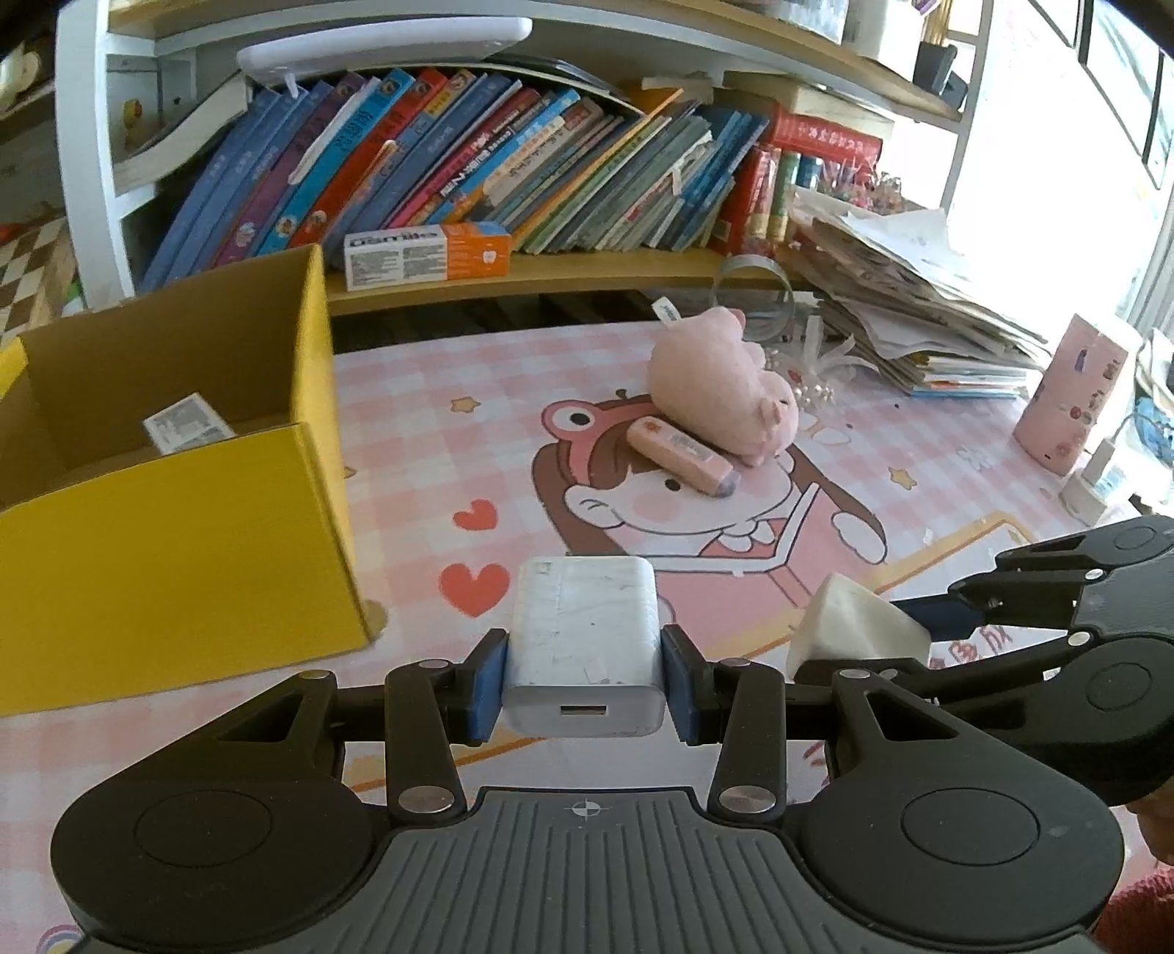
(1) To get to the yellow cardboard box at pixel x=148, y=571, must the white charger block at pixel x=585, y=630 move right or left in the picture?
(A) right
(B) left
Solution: B
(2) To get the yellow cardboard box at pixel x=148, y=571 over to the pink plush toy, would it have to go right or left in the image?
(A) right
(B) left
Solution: A
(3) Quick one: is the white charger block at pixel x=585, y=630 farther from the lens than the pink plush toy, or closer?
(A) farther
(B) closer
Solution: B
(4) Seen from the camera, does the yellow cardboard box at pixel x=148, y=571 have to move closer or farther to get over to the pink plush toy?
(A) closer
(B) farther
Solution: B
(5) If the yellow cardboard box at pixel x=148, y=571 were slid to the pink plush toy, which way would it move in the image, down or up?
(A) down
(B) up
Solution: B
